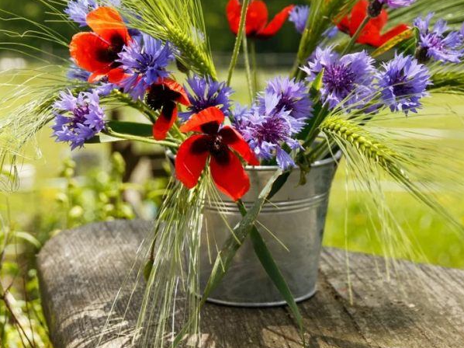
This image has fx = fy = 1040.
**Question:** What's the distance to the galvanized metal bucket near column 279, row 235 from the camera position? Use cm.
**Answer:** About 76.6 cm.

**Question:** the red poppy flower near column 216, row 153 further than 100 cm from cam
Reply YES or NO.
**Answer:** NO.

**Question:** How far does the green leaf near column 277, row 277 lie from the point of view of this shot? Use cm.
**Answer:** About 71.4 cm.

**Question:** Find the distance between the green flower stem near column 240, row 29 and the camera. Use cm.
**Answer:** About 75.1 cm.

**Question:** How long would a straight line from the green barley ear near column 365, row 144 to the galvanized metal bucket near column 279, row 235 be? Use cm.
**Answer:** About 12.2 cm.

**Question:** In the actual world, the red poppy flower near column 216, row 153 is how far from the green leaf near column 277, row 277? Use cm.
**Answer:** About 9.8 cm.

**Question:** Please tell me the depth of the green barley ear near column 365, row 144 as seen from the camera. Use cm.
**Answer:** About 68.1 cm.

